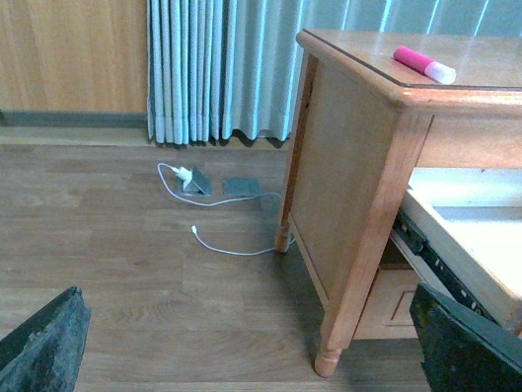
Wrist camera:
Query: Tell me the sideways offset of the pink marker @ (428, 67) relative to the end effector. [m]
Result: My estimate is 0.229 m right.
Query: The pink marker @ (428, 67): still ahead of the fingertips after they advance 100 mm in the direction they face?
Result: yes
